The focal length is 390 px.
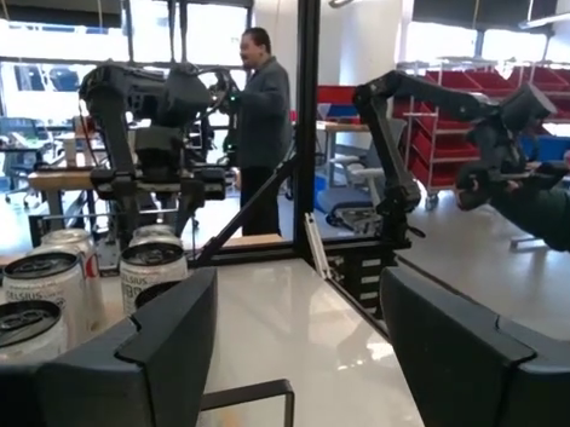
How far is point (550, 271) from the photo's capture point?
2.650 m

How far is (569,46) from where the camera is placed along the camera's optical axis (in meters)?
4.240

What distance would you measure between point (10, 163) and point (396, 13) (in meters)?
3.803

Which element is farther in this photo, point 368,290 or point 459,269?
point 459,269

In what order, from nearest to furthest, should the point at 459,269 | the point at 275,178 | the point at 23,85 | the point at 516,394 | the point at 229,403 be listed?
the point at 516,394
the point at 229,403
the point at 275,178
the point at 459,269
the point at 23,85

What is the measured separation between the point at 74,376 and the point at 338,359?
53.7cm

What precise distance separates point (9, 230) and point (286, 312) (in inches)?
136.58

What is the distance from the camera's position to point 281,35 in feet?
11.817

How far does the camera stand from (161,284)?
31.6 cm

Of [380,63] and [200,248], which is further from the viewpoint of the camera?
[380,63]

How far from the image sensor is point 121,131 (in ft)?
1.761

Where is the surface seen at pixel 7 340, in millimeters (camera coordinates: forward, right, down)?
(215, -160, 74)

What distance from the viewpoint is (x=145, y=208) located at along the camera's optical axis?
1.787 ft

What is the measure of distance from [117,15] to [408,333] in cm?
411.3

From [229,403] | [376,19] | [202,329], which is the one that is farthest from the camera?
[376,19]

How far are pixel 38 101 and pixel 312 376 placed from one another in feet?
12.637

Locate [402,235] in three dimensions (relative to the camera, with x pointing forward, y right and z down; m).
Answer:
(0.934, 0.273, 0.052)

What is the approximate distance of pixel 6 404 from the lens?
34mm

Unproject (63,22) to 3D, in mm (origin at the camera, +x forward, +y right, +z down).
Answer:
(3319, -1946, -1679)

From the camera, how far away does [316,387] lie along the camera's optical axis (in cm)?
47.6

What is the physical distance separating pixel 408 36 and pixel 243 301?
4.181m

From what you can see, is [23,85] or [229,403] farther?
[23,85]

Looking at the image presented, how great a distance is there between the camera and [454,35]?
14.113 ft
